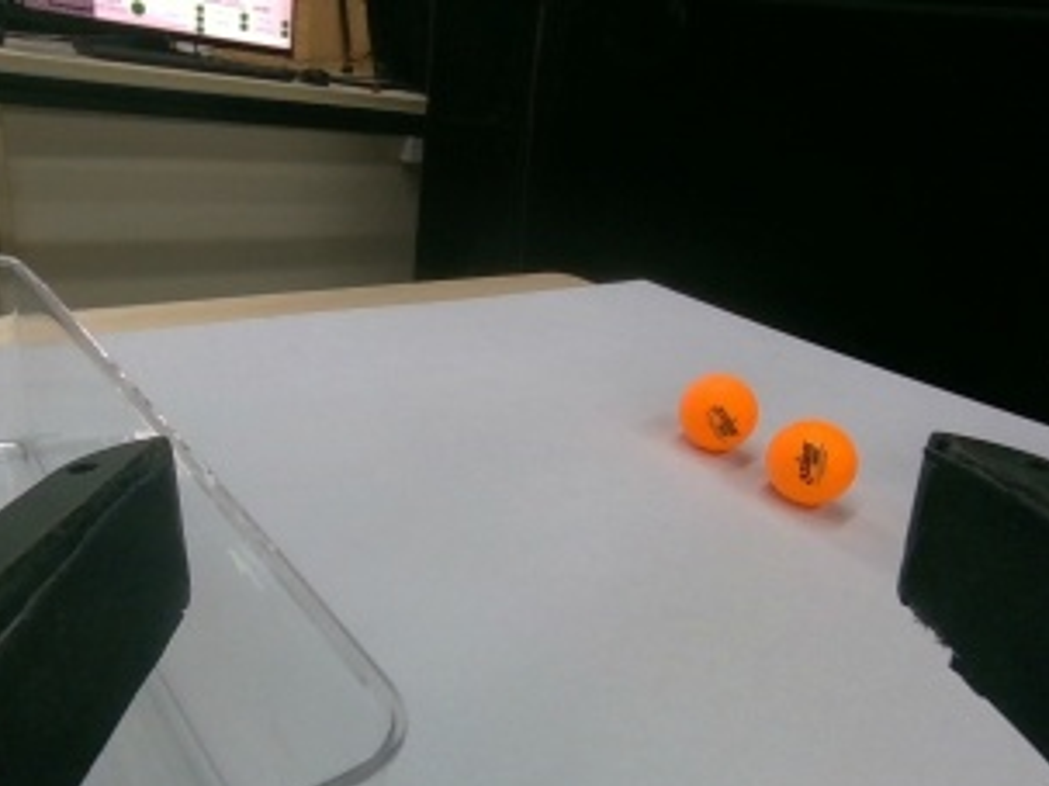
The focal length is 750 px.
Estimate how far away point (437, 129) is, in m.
1.429
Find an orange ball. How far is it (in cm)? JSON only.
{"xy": [811, 458], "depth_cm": 34.0}
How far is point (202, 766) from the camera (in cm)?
18.3
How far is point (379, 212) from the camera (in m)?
1.841
